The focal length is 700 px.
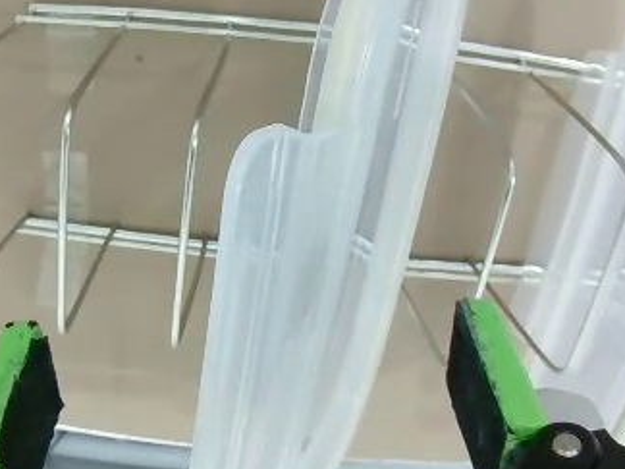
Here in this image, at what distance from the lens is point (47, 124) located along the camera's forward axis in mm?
256

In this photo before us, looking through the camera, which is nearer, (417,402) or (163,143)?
(163,143)

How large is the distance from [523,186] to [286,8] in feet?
0.398

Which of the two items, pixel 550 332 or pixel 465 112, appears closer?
pixel 465 112

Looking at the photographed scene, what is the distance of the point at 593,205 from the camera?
29.0cm

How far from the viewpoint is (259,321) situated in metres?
0.097

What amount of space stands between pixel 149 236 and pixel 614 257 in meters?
0.205

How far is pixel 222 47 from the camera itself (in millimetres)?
247

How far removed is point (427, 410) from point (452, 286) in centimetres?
6.8

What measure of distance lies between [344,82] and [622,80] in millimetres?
209

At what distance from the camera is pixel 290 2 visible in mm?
243

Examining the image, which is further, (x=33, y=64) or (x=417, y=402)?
(x=417, y=402)

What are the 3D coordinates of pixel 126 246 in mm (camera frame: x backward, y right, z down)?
(-278, -75, 5)

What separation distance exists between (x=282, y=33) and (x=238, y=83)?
0.083 ft

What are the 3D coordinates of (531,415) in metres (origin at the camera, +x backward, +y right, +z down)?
(-0.105, 0.034, 0.029)

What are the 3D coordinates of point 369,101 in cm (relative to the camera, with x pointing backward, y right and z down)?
(-10.4, 0.9, -2.0)

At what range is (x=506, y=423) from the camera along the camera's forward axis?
104mm

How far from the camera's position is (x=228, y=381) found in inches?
3.94

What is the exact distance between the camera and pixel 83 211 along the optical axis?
273 mm

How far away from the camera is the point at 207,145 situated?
0.867ft

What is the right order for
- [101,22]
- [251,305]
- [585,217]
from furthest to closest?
[585,217] > [101,22] > [251,305]

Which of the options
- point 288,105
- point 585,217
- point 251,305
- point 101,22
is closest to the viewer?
point 251,305

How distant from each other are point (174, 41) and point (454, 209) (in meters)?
0.129
